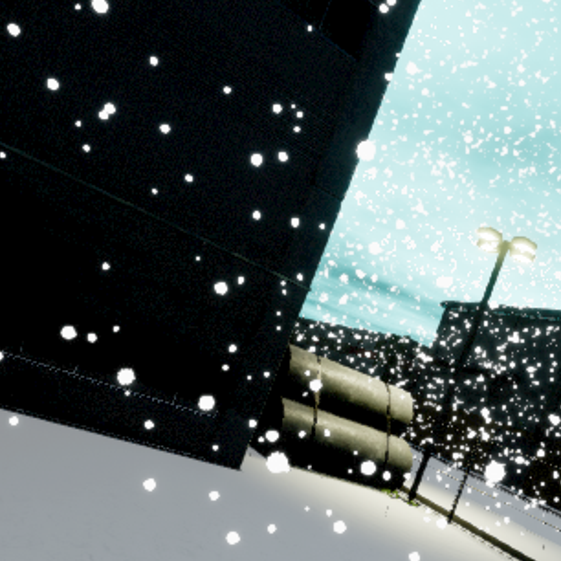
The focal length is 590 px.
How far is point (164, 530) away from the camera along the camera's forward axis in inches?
339

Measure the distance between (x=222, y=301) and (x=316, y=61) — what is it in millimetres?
6493

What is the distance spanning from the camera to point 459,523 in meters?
19.0

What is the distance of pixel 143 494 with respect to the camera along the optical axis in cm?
1016

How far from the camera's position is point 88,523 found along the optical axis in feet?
26.2

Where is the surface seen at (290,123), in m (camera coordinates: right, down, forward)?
(0.38, -3.77, 15.64)

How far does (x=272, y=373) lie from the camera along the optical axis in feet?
50.1

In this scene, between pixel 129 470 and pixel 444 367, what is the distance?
50229mm

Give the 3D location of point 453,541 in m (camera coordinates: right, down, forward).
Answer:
(4.89, 7.40, 15.16)

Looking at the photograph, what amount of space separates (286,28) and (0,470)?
11.8 m

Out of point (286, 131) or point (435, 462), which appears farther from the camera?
point (435, 462)

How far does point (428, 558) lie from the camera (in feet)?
40.3

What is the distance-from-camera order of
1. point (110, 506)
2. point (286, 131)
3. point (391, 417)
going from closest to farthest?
point (110, 506) < point (286, 131) < point (391, 417)

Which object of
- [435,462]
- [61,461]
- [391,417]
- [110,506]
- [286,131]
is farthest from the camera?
[435,462]

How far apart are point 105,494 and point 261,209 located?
8.16 meters

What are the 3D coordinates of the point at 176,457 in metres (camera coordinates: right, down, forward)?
(-2.42, 4.30, 14.00)

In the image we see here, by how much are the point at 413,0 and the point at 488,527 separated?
16740 millimetres

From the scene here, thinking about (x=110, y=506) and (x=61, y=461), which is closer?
(x=110, y=506)

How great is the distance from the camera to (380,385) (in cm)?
2113

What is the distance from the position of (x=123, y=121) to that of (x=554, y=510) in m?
38.3

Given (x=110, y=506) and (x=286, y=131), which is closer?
(x=110, y=506)

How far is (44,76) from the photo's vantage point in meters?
13.6

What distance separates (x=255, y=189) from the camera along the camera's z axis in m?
15.3
